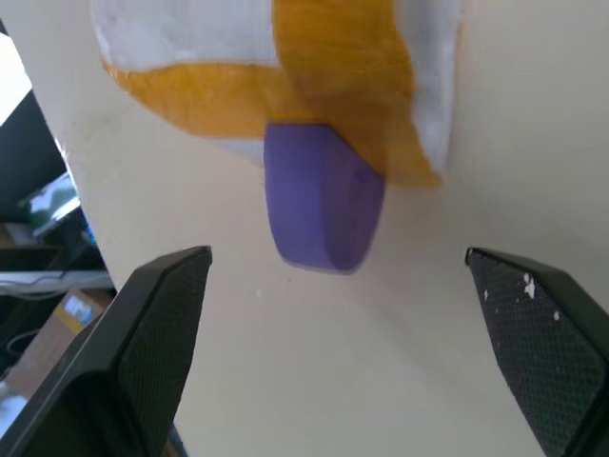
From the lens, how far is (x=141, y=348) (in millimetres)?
62

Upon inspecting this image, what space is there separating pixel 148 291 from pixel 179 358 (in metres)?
0.02

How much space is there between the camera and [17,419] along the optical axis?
53mm

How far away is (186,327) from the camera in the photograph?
83 millimetres

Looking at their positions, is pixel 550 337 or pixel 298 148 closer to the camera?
pixel 550 337

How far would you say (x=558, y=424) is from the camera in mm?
66

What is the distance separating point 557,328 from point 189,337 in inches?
2.92

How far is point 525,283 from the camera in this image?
0.254 ft

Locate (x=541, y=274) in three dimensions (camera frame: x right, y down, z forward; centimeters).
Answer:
(4.9, 0.9, 7.6)

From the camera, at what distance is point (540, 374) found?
70 millimetres

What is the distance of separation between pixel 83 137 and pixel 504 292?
12.39 inches

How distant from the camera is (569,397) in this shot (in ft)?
0.21

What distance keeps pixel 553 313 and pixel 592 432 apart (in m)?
0.02

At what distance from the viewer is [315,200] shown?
10.8 centimetres

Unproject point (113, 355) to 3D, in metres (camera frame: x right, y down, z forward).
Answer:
(-0.029, 0.019, 0.057)

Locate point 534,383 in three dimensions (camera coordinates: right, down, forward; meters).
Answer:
(0.045, 0.030, 0.072)

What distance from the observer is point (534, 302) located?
74mm

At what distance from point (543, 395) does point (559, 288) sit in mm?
20

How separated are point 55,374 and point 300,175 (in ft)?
0.23
